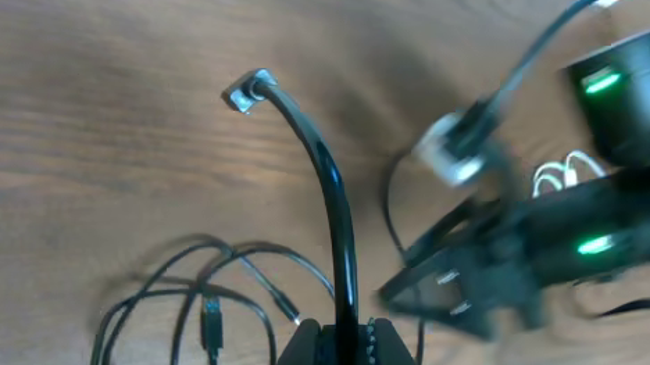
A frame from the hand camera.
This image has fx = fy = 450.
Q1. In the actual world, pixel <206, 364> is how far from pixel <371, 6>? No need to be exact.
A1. About 0.44 m

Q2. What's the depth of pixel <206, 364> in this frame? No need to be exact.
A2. About 0.34 m

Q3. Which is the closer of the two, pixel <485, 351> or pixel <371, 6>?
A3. Pixel <485, 351>

